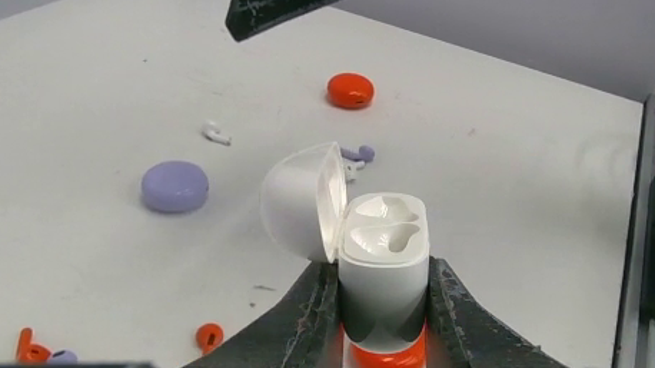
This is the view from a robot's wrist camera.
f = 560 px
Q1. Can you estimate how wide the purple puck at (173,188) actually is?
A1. Approximately 0.048 m

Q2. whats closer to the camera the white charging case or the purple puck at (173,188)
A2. The white charging case

